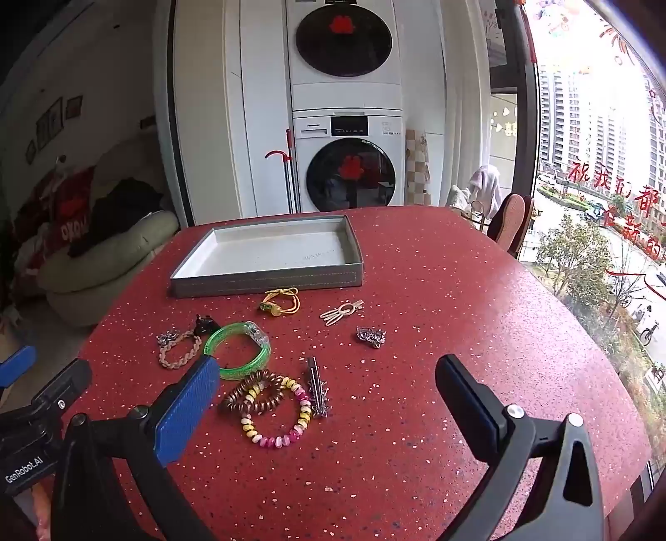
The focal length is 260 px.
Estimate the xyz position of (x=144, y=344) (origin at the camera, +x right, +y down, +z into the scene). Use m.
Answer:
(-0.244, 0.081, 0.274)

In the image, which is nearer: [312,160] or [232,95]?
[232,95]

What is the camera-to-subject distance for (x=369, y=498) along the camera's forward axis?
13.4cm

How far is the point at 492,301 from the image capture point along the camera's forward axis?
0.31m

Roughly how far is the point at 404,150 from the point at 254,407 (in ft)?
4.70

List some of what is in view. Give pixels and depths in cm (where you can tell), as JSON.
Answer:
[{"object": "crystal brooch", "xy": [371, 336], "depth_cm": 27.1}, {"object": "green bangle", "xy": [237, 350]}, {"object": "silver clip", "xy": [317, 389], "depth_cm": 21.5}, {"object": "gold clip", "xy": [341, 312], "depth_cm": 31.0}, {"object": "empty grey tray", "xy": [267, 282], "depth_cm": 34.7}, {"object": "yellow cord bracelet", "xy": [282, 302]}]

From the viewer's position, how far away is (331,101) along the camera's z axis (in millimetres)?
1080

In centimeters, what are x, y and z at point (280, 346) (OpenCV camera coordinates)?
(-5.0, 6.7, 27.2)

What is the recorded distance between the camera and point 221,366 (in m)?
0.25

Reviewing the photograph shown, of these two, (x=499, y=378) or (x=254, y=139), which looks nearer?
(x=499, y=378)

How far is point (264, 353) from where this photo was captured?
24.7 cm

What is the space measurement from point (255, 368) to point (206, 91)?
117.2 centimetres

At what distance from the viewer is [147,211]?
3.638 ft

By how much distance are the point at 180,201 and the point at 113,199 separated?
1.502 feet

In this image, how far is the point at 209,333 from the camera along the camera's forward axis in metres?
0.29

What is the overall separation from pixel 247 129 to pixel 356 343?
1.36 metres

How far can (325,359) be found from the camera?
0.25 meters

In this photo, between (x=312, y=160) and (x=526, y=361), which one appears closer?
(x=526, y=361)
